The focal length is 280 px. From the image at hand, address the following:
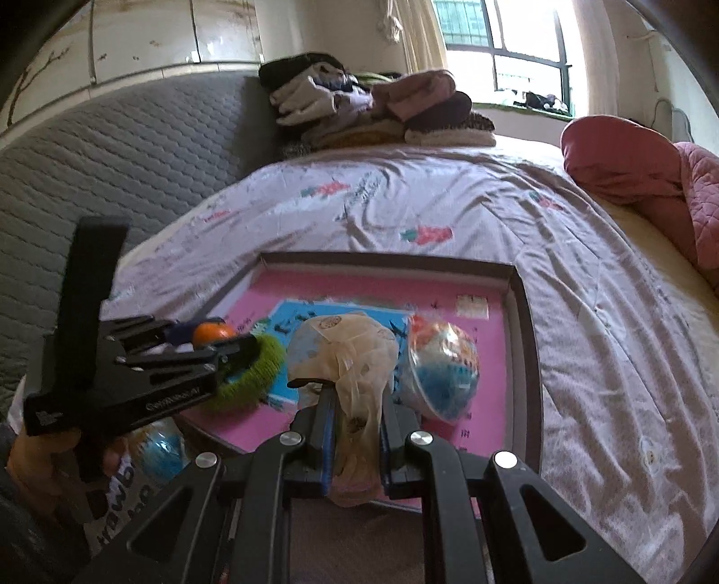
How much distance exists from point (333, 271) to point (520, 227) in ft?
0.93

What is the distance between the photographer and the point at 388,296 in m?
0.27

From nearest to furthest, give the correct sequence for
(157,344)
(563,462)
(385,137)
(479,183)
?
(563,462), (157,344), (479,183), (385,137)

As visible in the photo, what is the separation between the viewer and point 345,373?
10.9cm

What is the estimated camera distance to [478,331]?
0.719 ft

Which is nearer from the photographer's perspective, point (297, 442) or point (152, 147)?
point (297, 442)

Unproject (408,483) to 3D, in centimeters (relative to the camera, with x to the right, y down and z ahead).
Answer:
(1.4, 4.7, 6.6)

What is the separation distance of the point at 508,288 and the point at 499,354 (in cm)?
8.3

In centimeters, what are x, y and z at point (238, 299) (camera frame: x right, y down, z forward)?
(-14.3, -1.8, 31.3)

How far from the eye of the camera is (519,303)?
8.34 inches

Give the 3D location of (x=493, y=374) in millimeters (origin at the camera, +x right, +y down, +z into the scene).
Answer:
(102, 44, 184)

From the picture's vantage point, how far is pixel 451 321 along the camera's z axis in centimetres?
23.4

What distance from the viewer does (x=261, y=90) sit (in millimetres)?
993

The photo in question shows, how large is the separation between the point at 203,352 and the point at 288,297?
5.99 inches

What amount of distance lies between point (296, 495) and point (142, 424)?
0.10m

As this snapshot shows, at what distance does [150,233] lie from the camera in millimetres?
644

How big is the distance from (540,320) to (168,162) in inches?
41.34

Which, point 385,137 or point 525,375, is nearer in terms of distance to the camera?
point 525,375

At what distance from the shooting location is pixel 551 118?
1605mm

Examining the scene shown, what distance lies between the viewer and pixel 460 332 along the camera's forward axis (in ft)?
0.53

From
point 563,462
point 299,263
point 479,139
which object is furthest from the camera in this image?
point 479,139

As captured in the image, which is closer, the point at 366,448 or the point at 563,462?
the point at 366,448

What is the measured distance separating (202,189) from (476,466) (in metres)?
1.08
